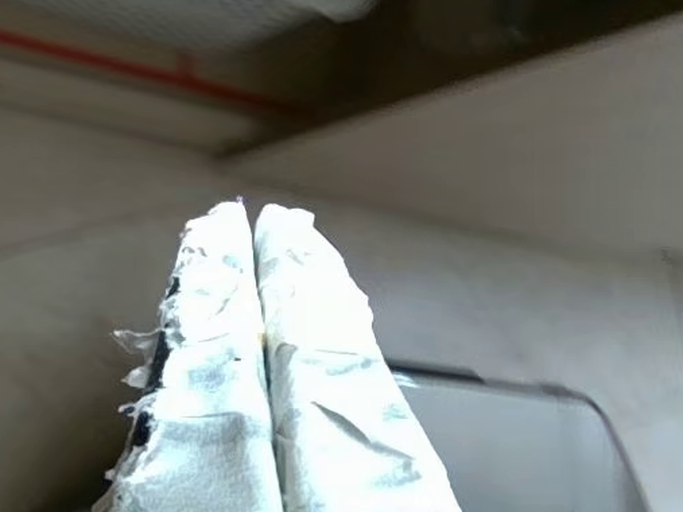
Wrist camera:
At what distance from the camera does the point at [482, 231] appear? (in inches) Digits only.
35.9

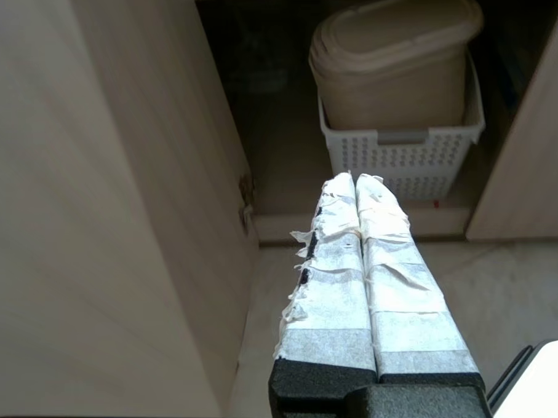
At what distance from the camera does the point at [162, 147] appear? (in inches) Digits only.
16.7

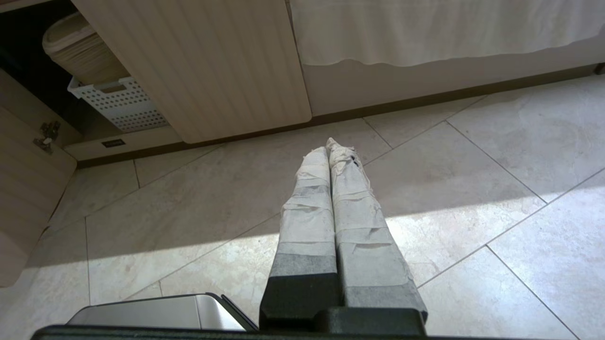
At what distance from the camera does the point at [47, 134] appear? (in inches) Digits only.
36.1

